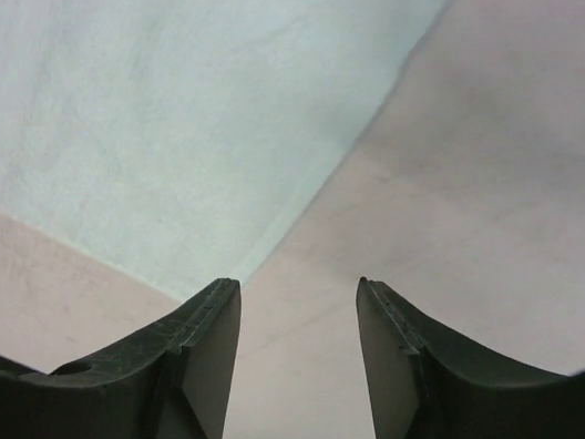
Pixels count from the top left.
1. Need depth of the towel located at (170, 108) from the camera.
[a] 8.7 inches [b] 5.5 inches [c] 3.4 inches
a
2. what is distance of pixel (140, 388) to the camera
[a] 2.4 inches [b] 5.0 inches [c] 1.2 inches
a
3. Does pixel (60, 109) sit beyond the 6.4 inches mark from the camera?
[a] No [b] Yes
b
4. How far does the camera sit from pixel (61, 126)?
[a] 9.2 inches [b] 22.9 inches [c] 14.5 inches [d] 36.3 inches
a
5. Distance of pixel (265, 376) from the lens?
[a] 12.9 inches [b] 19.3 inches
a
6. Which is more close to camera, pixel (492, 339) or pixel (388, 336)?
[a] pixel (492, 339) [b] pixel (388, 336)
b
